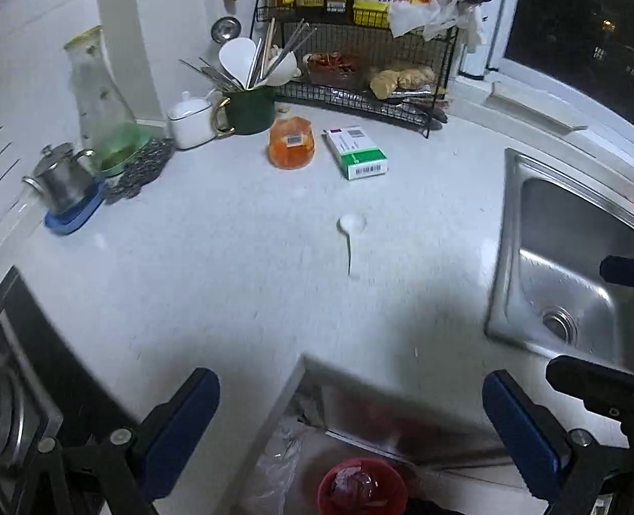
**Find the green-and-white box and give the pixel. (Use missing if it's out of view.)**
x=355, y=154

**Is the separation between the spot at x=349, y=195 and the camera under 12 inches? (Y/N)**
N

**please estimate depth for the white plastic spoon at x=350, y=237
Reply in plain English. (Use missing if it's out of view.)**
Roughly 13.2 inches.

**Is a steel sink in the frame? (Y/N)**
Y

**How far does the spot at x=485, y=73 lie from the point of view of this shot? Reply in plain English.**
19.7 inches from the camera.

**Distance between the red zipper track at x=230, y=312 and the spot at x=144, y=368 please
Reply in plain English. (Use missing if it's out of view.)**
missing

